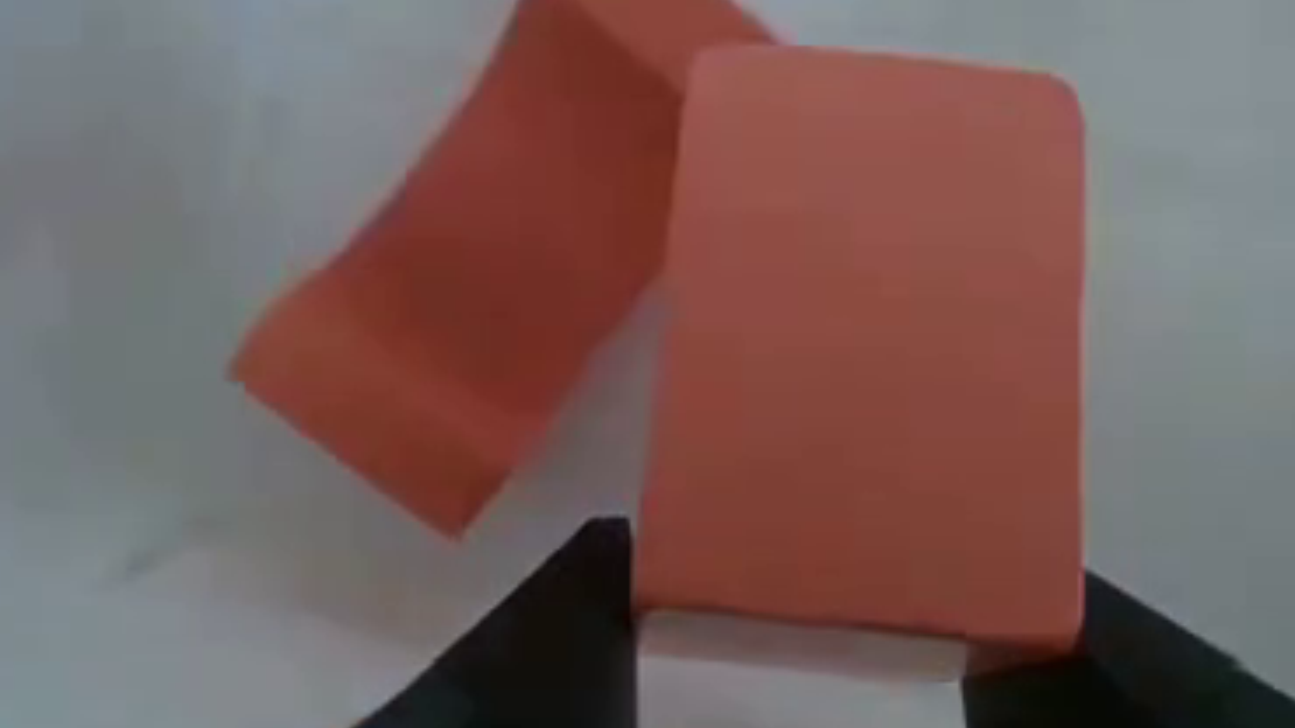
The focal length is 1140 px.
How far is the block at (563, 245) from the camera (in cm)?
13.4
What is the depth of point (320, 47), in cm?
14.2
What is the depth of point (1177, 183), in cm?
15.3
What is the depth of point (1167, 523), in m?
0.154
